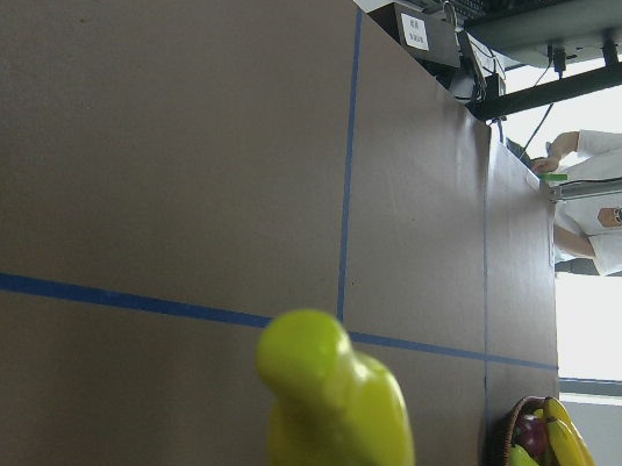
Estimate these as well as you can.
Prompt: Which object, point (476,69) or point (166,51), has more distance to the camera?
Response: Point (476,69).

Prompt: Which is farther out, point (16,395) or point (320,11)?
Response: Point (320,11).

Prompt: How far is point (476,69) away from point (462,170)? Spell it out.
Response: Thirty-five centimetres.

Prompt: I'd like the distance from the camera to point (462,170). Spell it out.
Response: Eighty-six centimetres.

